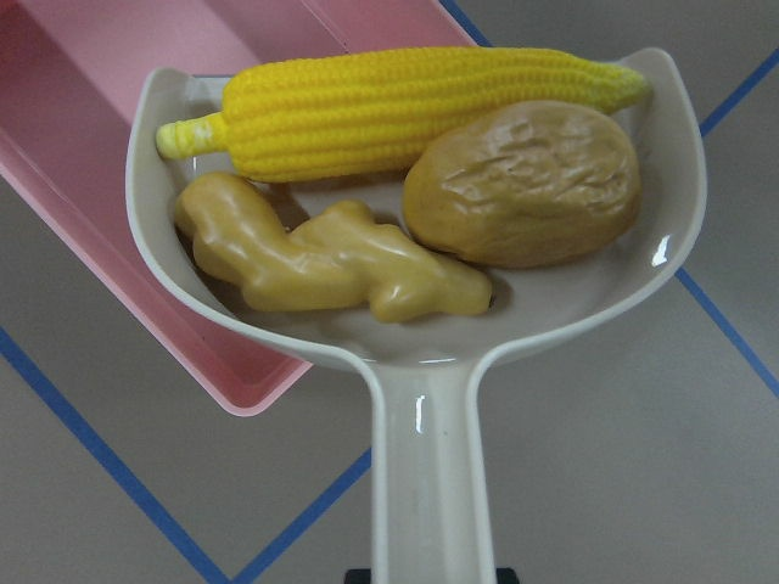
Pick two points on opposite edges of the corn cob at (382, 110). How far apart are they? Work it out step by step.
Real span ≈ 18.9 cm
Edge pixels: (157, 135), (646, 81)
Apparent span = √((646 − 157)² + (135 − 81)²) = 492 px
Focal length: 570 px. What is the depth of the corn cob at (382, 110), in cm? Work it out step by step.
Distance = focal length × real span / apparent span = 570 × 18.9 / 492 = 21.9 cm
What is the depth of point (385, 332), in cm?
21.2
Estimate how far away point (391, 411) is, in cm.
15.3
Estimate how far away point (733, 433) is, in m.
0.441
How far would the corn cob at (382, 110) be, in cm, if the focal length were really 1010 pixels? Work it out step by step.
Distance = focal length × real span / apparent span = 1010 × 18.9 / 492 = 38.8 cm
